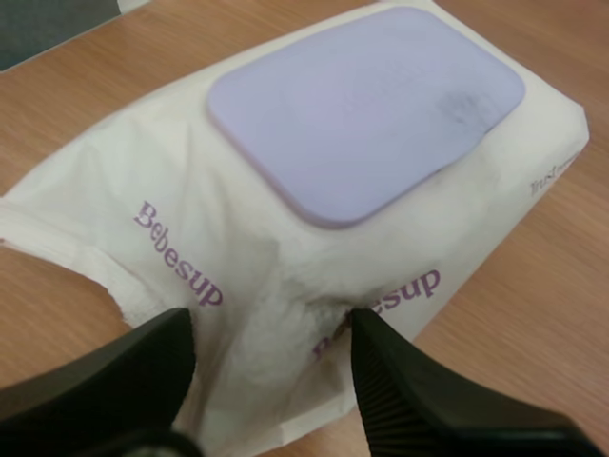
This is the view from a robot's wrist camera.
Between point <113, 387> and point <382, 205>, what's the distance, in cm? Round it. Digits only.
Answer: 8
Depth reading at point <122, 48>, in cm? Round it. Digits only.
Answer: 22
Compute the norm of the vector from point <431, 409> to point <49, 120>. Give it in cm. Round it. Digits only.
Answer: 21
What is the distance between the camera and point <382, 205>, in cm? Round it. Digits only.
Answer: 11
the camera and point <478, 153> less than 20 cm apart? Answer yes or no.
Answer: Yes.
